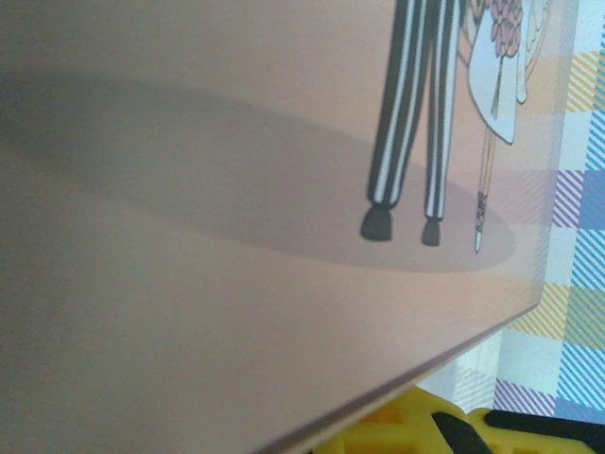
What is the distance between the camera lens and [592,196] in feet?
1.786

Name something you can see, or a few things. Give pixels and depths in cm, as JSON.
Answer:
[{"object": "checked wall", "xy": [577, 284], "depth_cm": 55.5}]

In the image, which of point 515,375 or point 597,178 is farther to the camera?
point 515,375

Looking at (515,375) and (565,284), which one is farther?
(515,375)

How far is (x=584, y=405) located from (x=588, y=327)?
11.6 cm

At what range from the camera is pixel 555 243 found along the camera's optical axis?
1.875 ft

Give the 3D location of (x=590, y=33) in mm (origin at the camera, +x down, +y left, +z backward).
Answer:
(-288, -434, -546)

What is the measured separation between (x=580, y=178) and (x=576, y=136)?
64 millimetres

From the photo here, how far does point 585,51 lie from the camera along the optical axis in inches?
21.62

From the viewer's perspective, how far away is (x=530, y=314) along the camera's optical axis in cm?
59.3

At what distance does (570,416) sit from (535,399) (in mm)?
46

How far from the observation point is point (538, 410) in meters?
0.585

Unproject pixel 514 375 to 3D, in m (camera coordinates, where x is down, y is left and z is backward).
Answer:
(0.243, -0.359, -0.605)

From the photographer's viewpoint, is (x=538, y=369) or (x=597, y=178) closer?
(x=597, y=178)

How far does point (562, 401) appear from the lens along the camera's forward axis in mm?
565

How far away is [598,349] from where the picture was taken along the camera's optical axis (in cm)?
53.9

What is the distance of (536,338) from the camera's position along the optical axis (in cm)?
58.7

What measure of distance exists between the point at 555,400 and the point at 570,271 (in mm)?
202
